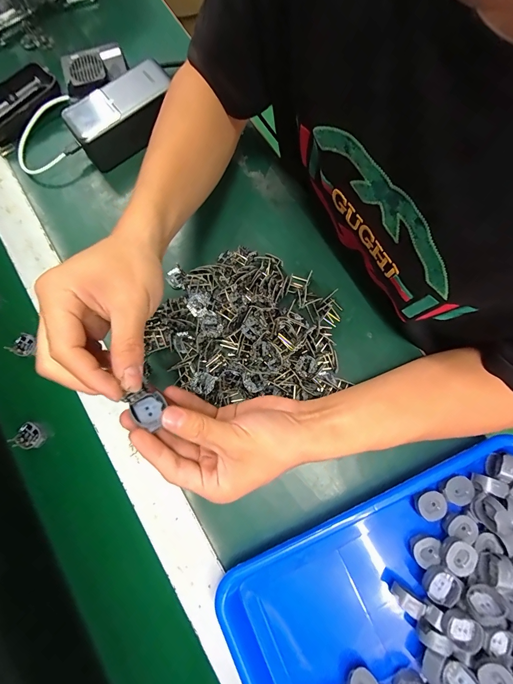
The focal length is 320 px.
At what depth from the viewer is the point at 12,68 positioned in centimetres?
46.7

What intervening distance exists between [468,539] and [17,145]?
67.8 centimetres

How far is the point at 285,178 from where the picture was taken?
406mm

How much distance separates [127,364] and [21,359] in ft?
0.769

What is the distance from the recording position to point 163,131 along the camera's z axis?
302 mm

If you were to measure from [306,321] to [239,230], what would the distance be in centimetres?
14.0

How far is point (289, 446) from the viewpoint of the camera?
9.68 inches

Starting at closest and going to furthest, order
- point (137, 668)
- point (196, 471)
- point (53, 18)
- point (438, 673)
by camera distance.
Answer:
1. point (196, 471)
2. point (438, 673)
3. point (137, 668)
4. point (53, 18)

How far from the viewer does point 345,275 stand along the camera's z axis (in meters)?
0.377

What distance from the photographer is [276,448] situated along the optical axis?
0.242 m

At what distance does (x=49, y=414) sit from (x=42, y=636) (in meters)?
0.770

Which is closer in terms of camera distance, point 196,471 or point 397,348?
point 196,471

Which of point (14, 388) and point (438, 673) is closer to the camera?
point (438, 673)

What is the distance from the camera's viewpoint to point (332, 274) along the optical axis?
0.378 metres

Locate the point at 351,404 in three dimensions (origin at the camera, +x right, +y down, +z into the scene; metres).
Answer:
(0.083, 0.055, 0.283)

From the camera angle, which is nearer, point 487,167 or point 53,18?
point 487,167

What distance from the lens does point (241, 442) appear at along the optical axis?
0.237 m

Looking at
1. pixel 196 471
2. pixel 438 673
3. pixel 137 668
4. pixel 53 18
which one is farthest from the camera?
pixel 53 18

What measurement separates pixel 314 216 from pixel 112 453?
0.356 m

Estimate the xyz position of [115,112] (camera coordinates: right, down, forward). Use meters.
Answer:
(-0.162, -0.264, 0.372)

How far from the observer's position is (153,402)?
24.2 cm

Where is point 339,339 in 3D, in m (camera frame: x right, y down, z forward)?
(0.093, -0.003, 0.364)

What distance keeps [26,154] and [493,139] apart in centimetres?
50.0
